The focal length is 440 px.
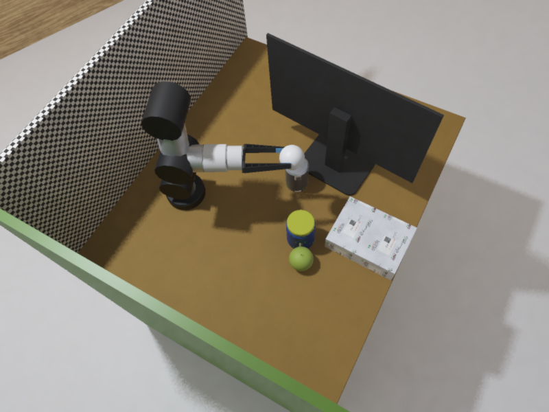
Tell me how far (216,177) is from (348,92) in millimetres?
543

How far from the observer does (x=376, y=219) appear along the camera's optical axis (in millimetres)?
1315

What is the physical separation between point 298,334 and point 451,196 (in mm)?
1485

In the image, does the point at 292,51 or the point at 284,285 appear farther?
the point at 284,285

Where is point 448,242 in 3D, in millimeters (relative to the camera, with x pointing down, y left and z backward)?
(183, -882, -2249)

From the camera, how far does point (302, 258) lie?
4.164 feet

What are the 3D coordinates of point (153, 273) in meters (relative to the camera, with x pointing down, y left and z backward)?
(0.204, 0.366, -1.340)

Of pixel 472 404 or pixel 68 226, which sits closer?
pixel 68 226

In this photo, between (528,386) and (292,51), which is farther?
(528,386)

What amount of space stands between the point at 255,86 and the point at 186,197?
542 mm

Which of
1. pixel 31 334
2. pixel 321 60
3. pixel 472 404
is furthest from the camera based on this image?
pixel 31 334

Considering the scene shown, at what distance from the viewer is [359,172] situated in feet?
4.75

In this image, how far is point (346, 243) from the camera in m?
1.29

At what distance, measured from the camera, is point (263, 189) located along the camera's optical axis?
57.09 inches

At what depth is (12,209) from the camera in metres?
1.08

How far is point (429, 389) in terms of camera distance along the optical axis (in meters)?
1.95

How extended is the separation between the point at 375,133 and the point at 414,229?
1.004 ft

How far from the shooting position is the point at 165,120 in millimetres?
1014

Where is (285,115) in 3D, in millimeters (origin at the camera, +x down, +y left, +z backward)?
(-292, -36, -1425)

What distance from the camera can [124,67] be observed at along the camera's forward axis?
122.0 cm

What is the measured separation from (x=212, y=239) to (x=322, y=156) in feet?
1.49

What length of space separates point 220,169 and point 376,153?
1.515ft

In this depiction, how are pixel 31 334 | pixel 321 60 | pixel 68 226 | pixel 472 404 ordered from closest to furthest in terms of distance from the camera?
pixel 321 60 < pixel 68 226 < pixel 472 404 < pixel 31 334
